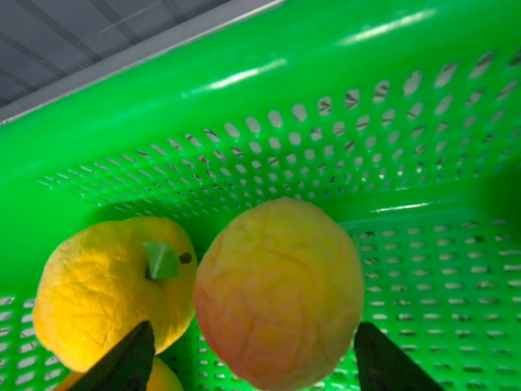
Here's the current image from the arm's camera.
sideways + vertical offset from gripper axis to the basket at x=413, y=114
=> 4.9 centimeters to the right, then 7.9 centimeters up
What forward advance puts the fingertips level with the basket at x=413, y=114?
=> 1.5 centimeters
